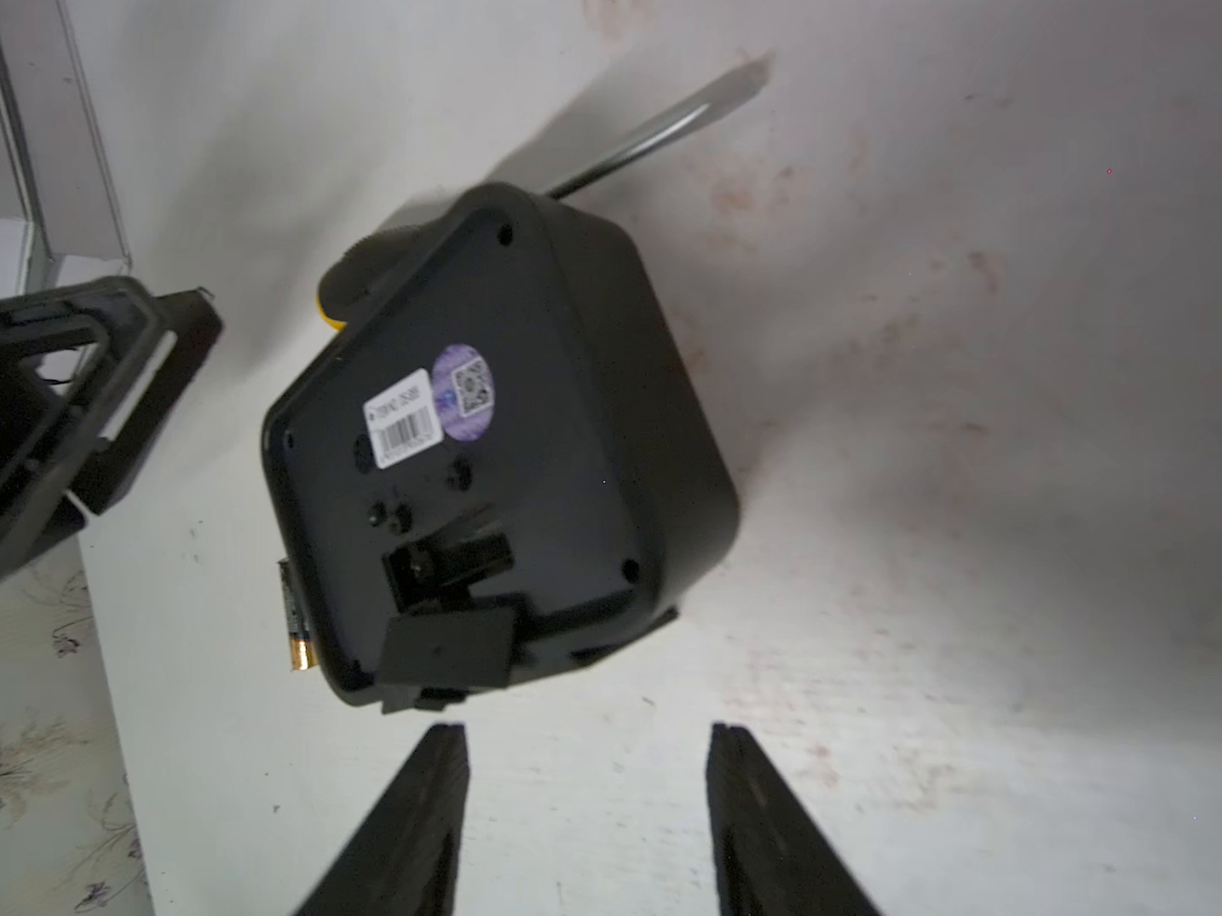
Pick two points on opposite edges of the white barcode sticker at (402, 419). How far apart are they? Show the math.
Actual span ≈ 1.9 cm
Edges: (394, 386), (411, 456)
Apparent span = sqrt((411 - 394)^2 + (456 - 386)^2) = 72 px
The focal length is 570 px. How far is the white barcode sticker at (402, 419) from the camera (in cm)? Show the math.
Depth = focal length * actual span / apparent span = 570 * 1.9 / 72 = 15.0 cm
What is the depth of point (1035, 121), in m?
0.102
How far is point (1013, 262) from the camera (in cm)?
10.6
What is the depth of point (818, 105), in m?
0.123
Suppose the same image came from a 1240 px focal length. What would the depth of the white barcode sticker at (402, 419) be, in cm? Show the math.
Depth = focal length * actual span / apparent span = 1240 * 1.9 / 72 = 32.7 cm
